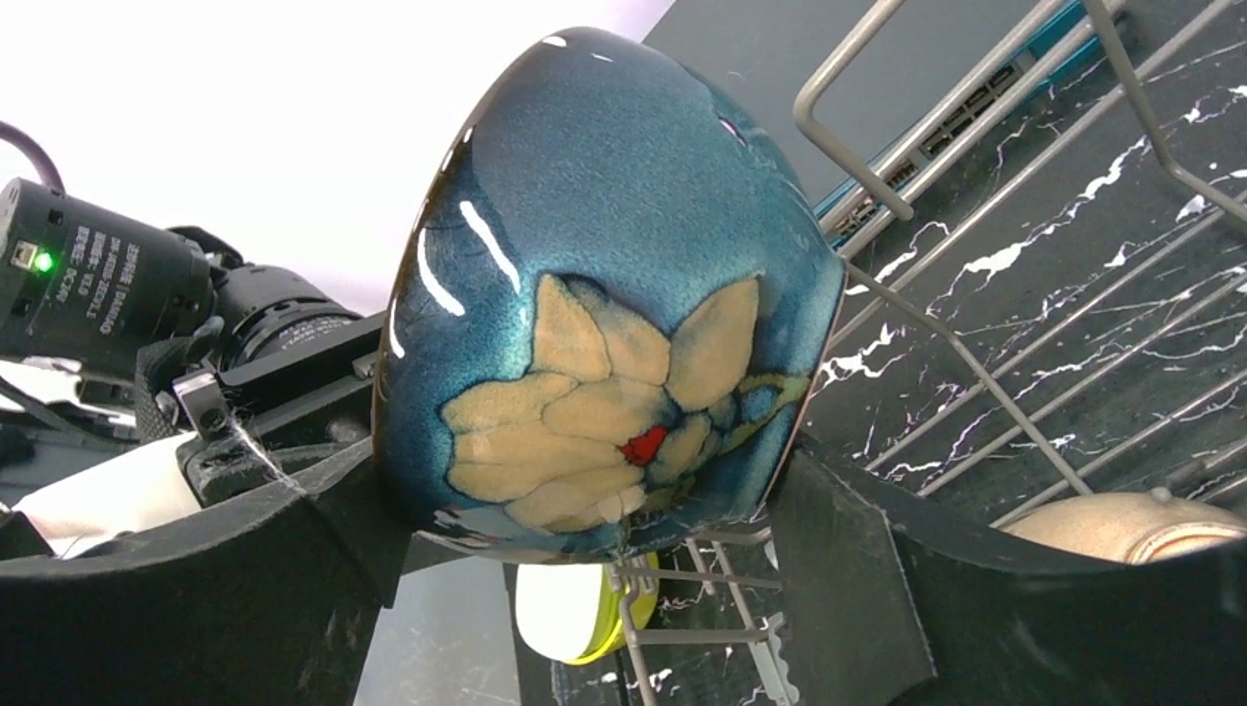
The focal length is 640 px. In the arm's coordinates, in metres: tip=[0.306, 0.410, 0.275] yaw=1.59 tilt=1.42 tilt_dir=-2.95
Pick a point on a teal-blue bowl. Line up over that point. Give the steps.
Teal-blue bowl: at (588, 265)
Where the gripper would land: (993, 553)
Gap right in the picture ≈ 0.050 m (measured parallel to the ground, though from here the point appears left of the landing spot)
Gap up in the picture ≈ 0.002 m
Picture right, in the arm's axes = (cos(yaw), sin(yaw)) = (cos(1.59), sin(1.59)) = (-0.019, 1.000)
Picture up, in the arm's axes = (-sin(yaw), cos(yaw)) = (-1.000, -0.019)
Move = gap right * picture right + gap up * picture up = 0.050 * (-0.019, 1.000) + 0.002 * (-1.000, -0.019) = (-0.003, 0.050) m
New position = tip + move = (0.306, 0.410) + (-0.003, 0.050) = (0.303, 0.460) m
Length of the move = sqrt((-0.003)^2 + 0.050^2) = 0.050 m
Lined up before the move (within 0.02 m)? 0.050 >= 0.02, so no
